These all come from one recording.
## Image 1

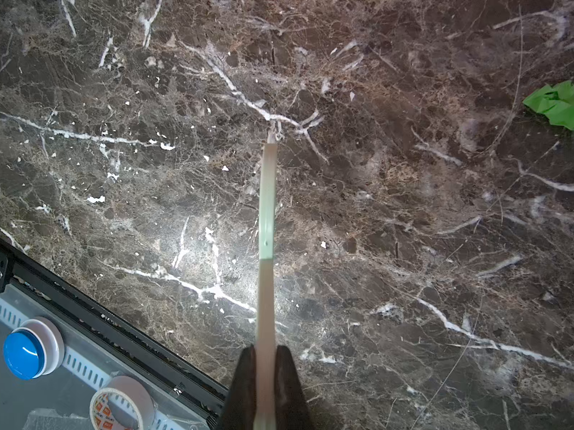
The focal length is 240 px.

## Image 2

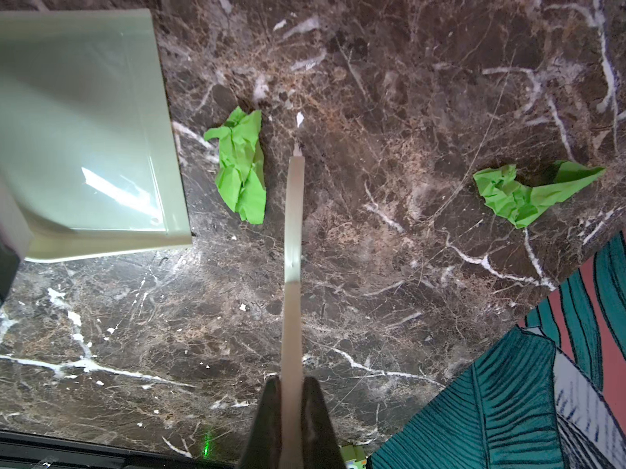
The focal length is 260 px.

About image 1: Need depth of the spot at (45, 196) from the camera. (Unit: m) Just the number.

0.337

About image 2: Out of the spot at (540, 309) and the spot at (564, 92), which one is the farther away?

spot at (540, 309)

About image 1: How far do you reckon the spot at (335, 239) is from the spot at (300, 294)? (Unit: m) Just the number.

0.077

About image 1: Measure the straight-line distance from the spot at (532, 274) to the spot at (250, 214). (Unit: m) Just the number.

0.298

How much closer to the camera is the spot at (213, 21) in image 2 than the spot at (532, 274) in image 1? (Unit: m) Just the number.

0.119

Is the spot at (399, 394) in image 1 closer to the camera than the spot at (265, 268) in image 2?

No.

